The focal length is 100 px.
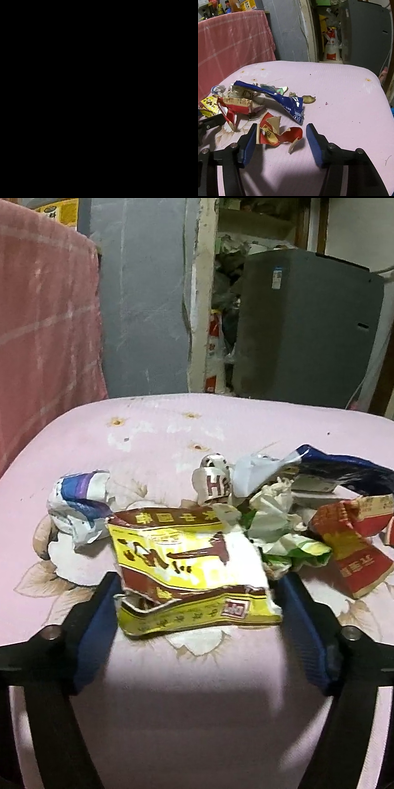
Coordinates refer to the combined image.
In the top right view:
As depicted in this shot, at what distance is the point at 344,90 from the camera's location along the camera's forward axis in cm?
16.9

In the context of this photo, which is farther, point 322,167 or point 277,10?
point 277,10

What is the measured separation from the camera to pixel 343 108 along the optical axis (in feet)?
0.458

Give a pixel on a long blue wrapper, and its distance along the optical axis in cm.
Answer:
[282, 101], 12.4 cm

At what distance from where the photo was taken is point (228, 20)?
0.805 feet

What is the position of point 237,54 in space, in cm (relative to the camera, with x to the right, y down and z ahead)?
(-23.4, -18.3, 34.5)

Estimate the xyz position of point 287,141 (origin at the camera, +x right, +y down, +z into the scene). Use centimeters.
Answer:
(-0.8, 4.5, 10.0)

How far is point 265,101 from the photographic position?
0.582 feet

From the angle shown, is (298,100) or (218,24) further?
(218,24)

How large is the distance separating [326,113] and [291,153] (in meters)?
0.072

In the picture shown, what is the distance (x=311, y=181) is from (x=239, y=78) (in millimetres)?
293

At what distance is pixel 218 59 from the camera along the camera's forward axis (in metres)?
0.267

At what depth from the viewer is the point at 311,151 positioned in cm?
9.9

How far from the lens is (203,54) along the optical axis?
0.668 feet

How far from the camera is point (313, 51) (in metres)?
0.632

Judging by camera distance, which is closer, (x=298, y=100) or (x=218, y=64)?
(x=298, y=100)

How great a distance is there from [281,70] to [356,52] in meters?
0.922

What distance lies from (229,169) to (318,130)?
0.104 meters

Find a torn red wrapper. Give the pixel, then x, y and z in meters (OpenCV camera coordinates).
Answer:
(272, 132), at (-0.024, 0.037, 0.103)

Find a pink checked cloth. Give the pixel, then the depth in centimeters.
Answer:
(215, 42), 23.1 centimeters
